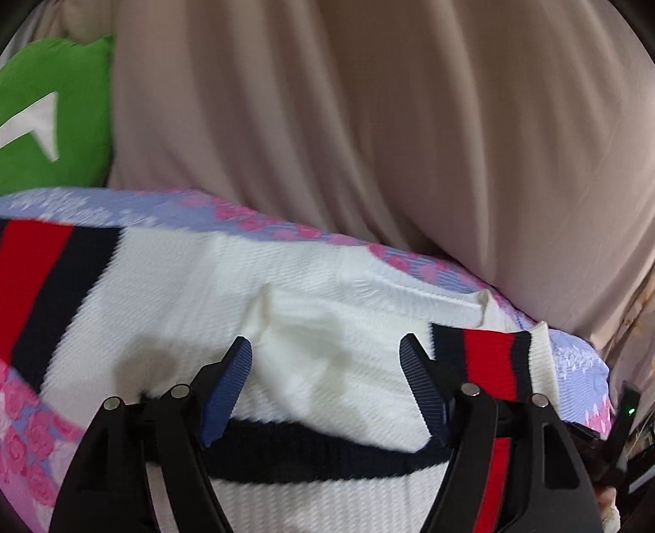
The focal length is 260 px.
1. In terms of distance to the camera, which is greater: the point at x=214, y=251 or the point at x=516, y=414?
The point at x=214, y=251.
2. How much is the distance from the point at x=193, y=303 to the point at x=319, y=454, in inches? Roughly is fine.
~5 inches.
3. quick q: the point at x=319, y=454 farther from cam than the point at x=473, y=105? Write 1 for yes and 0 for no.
0
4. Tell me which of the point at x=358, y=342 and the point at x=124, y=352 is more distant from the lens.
The point at x=358, y=342.
